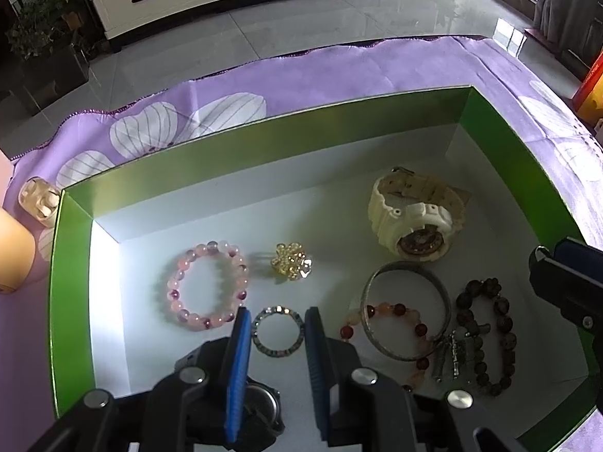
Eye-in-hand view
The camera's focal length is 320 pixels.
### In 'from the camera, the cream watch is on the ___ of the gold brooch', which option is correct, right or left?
right

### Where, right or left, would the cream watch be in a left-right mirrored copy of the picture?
left

